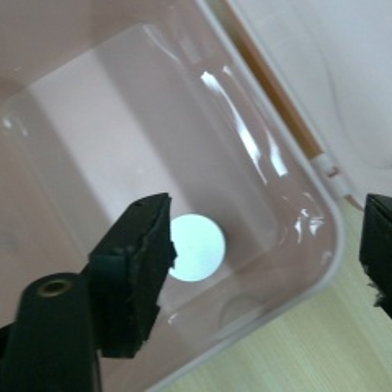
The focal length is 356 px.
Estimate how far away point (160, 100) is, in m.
0.273
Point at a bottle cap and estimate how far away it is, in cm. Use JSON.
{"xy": [196, 247], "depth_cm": 20.9}
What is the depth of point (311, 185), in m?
0.143
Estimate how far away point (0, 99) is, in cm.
26.2
